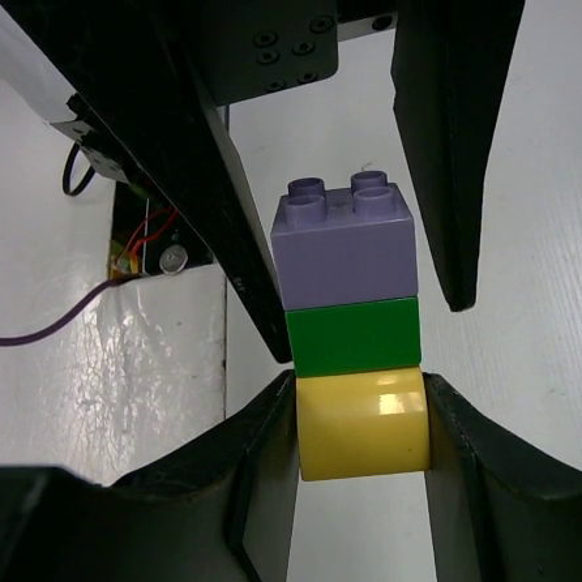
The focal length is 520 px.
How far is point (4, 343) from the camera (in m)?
0.519
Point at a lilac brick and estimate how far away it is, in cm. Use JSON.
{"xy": [342, 242], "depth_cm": 11.3}
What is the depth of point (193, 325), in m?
0.466
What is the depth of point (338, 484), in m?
0.388
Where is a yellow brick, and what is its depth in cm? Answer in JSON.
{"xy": [362, 423], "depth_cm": 12.2}
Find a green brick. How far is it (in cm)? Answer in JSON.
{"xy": [368, 336], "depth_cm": 12.5}
